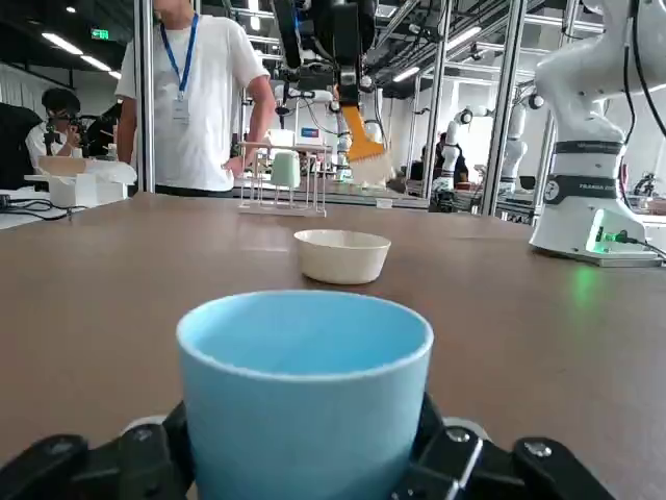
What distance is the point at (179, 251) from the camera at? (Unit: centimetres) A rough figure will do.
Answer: It's about 57cm away.
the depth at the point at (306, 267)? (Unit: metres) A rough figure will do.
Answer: 0.47m from the camera.
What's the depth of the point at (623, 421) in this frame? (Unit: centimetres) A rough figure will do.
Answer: Depth: 23cm.
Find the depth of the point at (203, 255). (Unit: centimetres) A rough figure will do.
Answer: Around 56cm.
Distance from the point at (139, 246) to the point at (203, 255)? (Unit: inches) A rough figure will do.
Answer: Best guess: 4in.
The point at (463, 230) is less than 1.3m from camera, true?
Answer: yes
